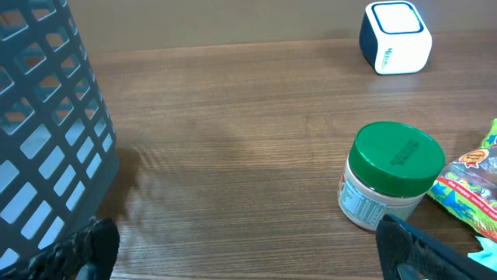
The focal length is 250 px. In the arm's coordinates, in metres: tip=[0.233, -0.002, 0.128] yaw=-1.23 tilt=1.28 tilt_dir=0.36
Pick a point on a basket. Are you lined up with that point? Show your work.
Basket: pixel (59, 162)
Going straight down, the gripper lands: below the picture
Offset right in the picture ≈ -0.163 m
Offset up in the picture ≈ 0.093 m
Picture right, in the arm's axes = (cos(yaw), sin(yaw)) = (cos(-1.23), sin(-1.23)) = (0.334, -0.942)
Picture up, in the arm's axes = (-sin(yaw), cos(yaw)) = (0.942, 0.334)
Move = offset right × picture right + offset up × picture up = -0.163 × (0.334, -0.942) + 0.093 × (0.942, 0.334) = (0.033, 0.185) m
Target = tip + move = (0.233, -0.002) + (0.033, 0.185) = (0.266, 0.183) m
Distance to move = √(0.033² + 0.185²) = 0.188 m
Lined up (within 0.02 m)? 0.188 ≥ 0.02, so no
